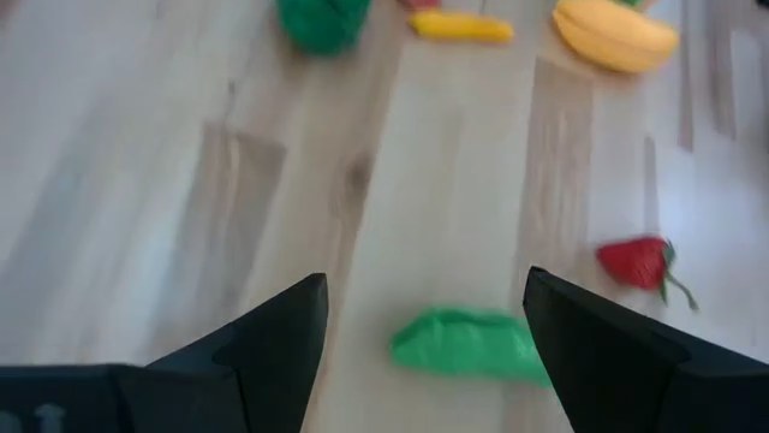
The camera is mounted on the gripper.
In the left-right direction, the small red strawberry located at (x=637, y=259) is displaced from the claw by 0.13 m right.
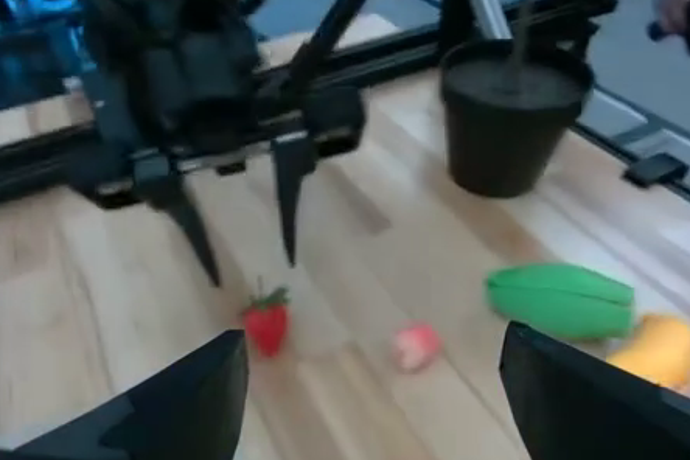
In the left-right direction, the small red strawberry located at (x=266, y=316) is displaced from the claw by 0.05 m left.
